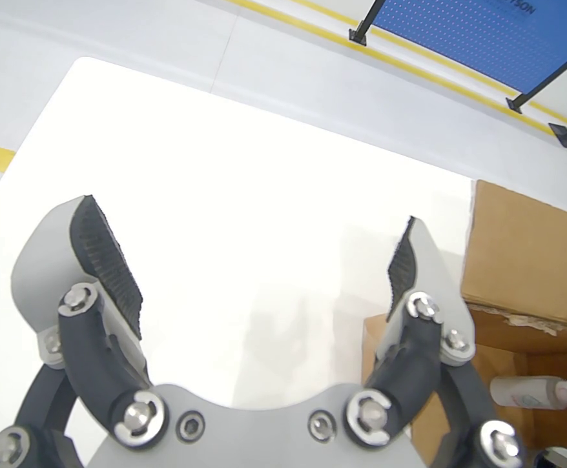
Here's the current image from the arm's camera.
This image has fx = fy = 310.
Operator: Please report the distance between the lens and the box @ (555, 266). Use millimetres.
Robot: 332 mm
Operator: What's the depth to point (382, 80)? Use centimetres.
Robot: 202.6 cm
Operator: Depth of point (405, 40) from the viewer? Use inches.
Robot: 85.1 in
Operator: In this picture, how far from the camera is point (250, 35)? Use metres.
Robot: 1.771 m
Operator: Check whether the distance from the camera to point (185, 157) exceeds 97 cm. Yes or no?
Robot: no
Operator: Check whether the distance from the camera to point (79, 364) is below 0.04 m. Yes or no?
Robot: no
